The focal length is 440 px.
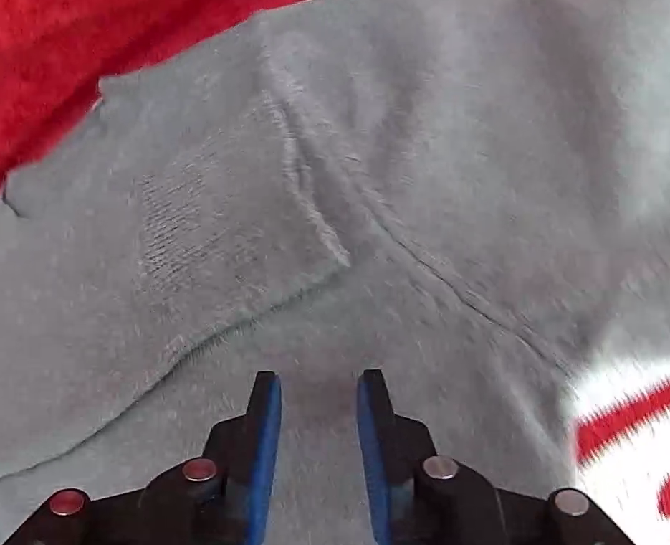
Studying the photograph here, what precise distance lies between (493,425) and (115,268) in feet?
0.627

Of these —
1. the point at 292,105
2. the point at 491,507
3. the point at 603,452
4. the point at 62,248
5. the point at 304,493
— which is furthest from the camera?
the point at 62,248

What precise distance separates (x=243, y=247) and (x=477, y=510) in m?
0.141

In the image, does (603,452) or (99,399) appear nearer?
(603,452)

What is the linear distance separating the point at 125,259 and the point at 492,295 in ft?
0.574

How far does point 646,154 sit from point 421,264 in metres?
0.095

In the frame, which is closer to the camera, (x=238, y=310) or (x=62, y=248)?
(x=238, y=310)

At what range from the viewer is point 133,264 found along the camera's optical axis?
8.07 inches

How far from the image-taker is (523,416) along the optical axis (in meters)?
0.127

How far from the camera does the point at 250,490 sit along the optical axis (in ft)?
0.248

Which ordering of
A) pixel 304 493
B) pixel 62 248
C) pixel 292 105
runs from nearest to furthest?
pixel 304 493, pixel 292 105, pixel 62 248

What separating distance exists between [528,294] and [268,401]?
0.088 metres

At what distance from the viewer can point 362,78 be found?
0.175m

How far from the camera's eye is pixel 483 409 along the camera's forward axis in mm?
132

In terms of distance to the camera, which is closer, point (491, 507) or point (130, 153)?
point (491, 507)

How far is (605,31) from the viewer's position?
0.436ft

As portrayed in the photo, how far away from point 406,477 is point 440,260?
0.085 m

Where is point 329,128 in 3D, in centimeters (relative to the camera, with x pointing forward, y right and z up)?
(17.5, -0.2, 6.0)

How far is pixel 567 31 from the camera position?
0.143 meters

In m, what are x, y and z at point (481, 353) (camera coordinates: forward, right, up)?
(0.136, 0.047, -0.026)

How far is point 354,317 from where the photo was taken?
157 millimetres

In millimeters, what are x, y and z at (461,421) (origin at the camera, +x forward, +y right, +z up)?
(135, 42, -49)

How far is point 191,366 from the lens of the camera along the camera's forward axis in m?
0.179
